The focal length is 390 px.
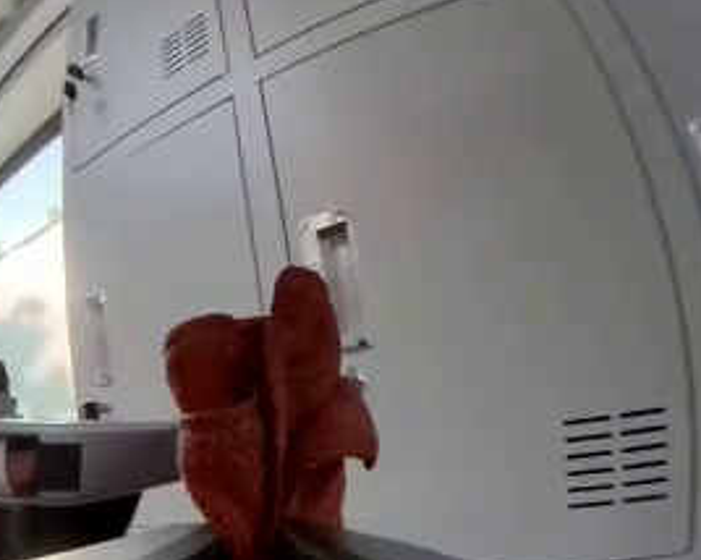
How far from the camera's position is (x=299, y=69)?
33.3cm

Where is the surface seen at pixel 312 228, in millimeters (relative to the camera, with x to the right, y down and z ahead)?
(-29, -41, 312)

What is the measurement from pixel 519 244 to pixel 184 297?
0.924 ft

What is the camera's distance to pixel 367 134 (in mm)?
306

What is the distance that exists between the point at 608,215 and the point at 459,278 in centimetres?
10.7

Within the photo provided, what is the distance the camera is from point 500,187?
0.890 ft

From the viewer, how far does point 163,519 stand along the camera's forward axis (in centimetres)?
32.8

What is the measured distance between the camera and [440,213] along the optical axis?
282 mm

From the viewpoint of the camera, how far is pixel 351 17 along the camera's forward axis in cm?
32.3

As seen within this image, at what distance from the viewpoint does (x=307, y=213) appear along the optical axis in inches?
12.42

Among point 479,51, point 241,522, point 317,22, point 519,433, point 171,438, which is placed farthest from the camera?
point 317,22

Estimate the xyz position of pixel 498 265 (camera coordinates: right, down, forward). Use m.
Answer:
(0.098, -0.010, 0.266)

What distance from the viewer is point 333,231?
1.005ft

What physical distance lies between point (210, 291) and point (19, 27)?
194.7 centimetres

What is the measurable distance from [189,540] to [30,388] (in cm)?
235.9

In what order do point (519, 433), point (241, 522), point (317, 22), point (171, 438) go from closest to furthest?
point (241, 522)
point (171, 438)
point (519, 433)
point (317, 22)

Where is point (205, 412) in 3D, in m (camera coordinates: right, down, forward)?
(-0.038, 0.035, 0.095)

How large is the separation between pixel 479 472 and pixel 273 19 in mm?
426

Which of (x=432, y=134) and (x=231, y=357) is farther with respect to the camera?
(x=432, y=134)

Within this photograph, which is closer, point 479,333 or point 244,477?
point 244,477

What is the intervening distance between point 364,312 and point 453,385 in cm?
8.1

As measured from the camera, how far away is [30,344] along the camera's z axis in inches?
65.50
